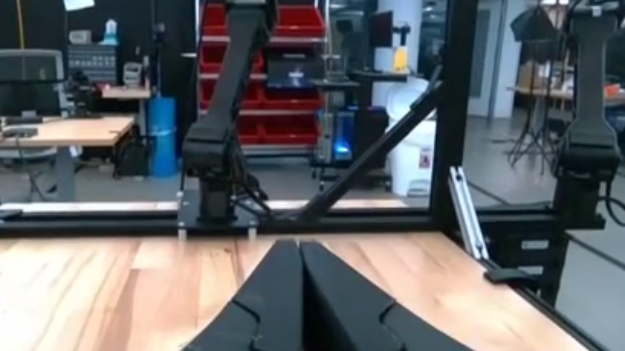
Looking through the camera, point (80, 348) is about 0.447 m away.
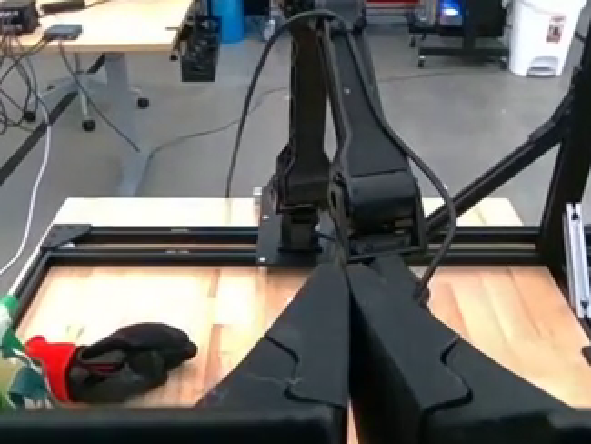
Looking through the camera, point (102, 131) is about 3.172 m away.
